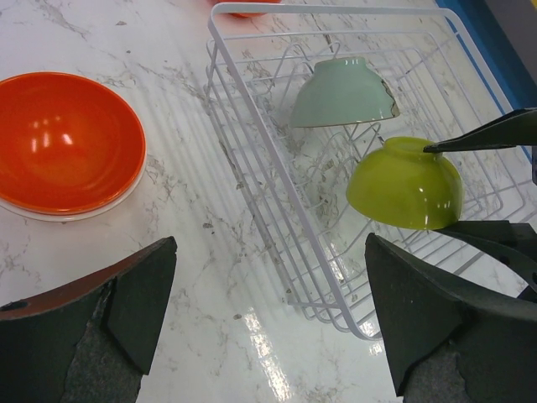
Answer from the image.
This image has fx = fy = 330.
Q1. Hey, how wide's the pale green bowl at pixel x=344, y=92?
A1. ~9.3 cm

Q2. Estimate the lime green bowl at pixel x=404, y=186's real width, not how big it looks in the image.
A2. ~9.5 cm

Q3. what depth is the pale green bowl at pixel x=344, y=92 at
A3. ~31.9 cm

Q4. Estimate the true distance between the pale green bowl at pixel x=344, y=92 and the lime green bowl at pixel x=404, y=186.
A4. ~11.0 cm

